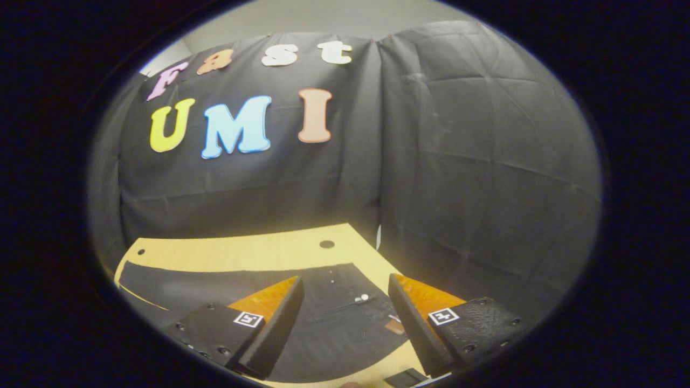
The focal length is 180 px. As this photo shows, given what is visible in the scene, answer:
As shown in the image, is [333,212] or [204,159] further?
[333,212]

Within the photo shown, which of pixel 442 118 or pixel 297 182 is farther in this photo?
pixel 297 182

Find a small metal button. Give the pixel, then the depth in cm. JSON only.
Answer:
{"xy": [358, 299], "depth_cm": 31.0}

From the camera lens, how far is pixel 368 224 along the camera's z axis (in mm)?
946

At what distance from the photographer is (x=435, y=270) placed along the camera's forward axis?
1.873ft

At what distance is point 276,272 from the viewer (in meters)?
0.394

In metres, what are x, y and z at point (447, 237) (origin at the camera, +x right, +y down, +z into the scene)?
(0.379, 0.166, 0.543)

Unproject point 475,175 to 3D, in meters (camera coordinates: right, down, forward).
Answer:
(0.426, -0.087, 0.444)

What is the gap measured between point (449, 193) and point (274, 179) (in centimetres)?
71.4

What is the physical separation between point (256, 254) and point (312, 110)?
0.714 metres

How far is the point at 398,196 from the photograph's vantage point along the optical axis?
0.753 metres

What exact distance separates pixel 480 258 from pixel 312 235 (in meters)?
0.632

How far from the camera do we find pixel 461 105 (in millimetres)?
425

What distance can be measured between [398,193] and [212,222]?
894mm

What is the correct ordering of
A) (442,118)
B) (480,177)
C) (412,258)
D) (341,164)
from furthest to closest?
(341,164), (412,258), (442,118), (480,177)

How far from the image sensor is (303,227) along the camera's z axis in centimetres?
82.8

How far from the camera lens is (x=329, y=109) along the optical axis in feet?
2.401

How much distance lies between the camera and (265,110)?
604mm
